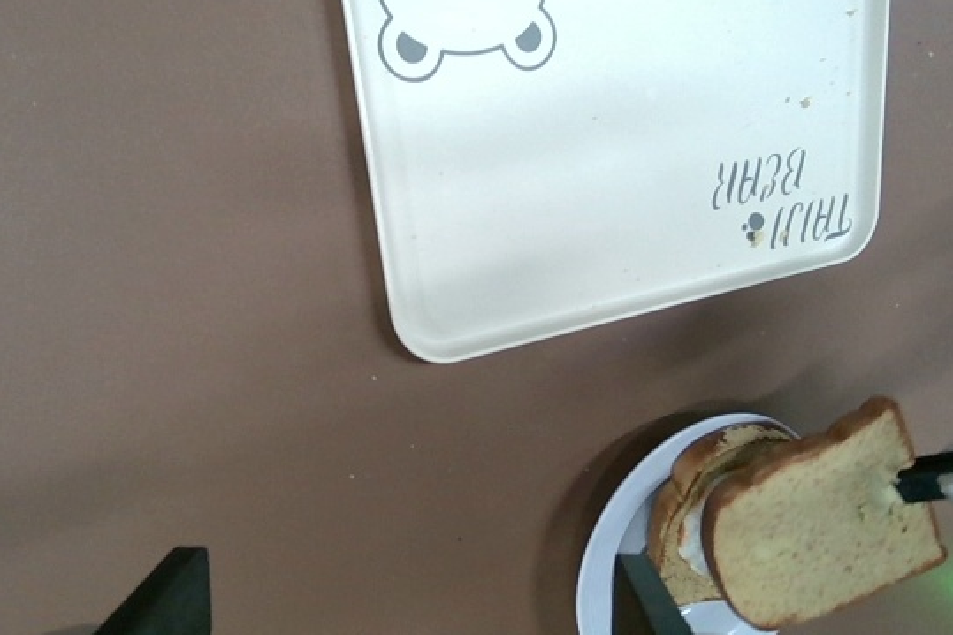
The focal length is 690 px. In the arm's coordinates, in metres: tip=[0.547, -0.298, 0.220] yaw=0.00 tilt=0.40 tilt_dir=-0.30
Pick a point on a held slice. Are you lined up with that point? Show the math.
Held slice: pixel (823, 519)
Going straight down, the gripper lands at: (279, 370)
Gap right in the image ≈ 0.303 m
Gap up in the image ≈ -0.106 m
Image right, in the arm's axes = (cos(yaw), sin(yaw)) = (cos(0.00), sin(0.00)) = (1.000, 0.000)
Image up, in the arm's axes = (-sin(yaw), cos(yaw)) = (0.000, 1.000)
Move = gap right × image right + gap up × image up = 0.303 × (1.000, 0.000) + (-0.106) × (0.000, 1.000) = (0.303, -0.106) m
New position = tip + move = (0.547, -0.298) + (0.303, -0.106) = (0.850, -0.404) m
Length of the move = √(0.303² + (-0.106)²) = 0.321 m
Lined up (within 0.02 m)? 0.321 ≥ 0.02, so no
